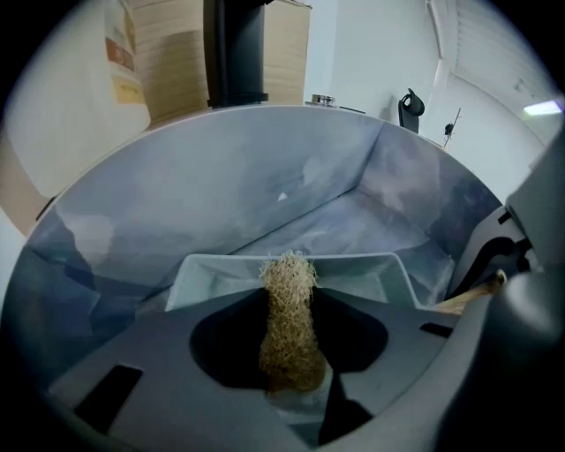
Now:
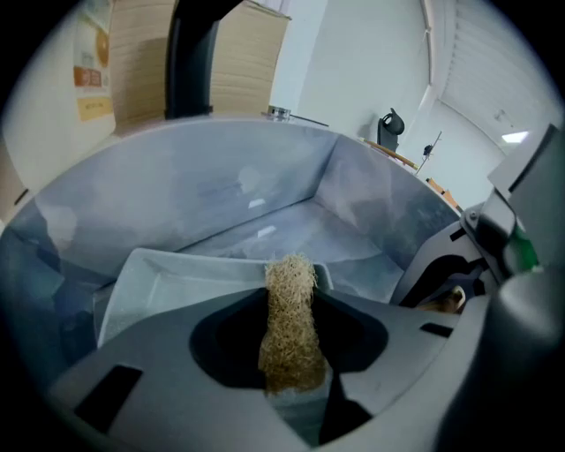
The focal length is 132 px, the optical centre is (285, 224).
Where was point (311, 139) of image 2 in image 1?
[362, 126]
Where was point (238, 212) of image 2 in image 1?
[296, 205]
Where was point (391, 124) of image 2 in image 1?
[411, 106]
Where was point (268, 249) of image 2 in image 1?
[328, 242]
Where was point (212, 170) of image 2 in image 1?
[280, 161]
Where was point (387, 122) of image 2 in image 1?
[406, 103]
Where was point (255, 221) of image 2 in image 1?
[309, 214]
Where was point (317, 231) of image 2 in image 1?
[370, 221]
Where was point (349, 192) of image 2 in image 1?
[396, 180]
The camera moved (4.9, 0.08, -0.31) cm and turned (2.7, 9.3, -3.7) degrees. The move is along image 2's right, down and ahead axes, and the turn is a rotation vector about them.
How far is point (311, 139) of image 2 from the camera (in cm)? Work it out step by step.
In image 1: (362, 126)
Lens distortion: too large to triangulate
Depth by eye ≈ 15.6 cm
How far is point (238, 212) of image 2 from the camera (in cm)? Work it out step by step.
In image 1: (296, 205)
Lens distortion: small
With the camera's turn undone = (296, 205) rotated by (-2.7, -9.3, 3.7) degrees = (276, 211)
Disparity in x = 276 - 238 = 38 px
Pixels from centre = 276 - 285 = -9 px
Depth = (focal length · move right - pixels from centre · move ahead) / disparity = (132 · 4.9 - (-9) · (-0.31)) / 38 = (646.8 - 2.79) / 38 = 644.01 / 38 = 16.9 cm
